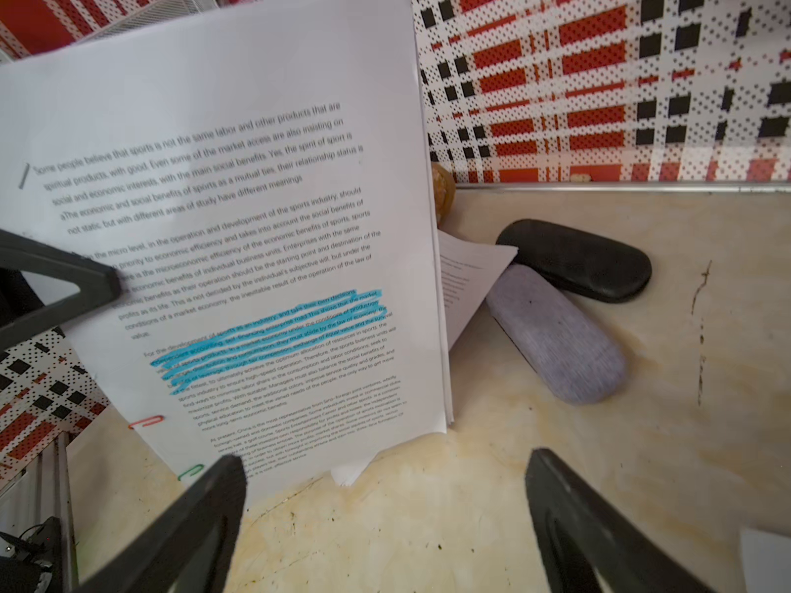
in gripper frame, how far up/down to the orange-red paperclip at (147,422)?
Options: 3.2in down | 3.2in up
3.2in down
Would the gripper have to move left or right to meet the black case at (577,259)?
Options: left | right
right
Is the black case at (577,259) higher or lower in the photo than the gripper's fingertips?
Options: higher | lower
higher
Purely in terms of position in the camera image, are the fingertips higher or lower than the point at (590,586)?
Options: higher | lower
higher
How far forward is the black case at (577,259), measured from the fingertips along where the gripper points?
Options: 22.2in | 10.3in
10.3in
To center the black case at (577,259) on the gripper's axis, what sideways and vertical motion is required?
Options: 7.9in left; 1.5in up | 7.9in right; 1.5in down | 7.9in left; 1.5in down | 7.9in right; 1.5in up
7.9in right; 1.5in down
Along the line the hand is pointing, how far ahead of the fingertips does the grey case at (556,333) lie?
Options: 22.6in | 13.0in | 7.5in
7.5in
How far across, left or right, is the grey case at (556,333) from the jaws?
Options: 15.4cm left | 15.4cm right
15.4cm right
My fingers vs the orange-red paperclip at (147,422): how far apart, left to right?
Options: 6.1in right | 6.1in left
6.1in left
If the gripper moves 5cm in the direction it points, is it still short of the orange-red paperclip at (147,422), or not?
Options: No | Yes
Yes
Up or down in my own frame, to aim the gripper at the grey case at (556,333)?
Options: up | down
down
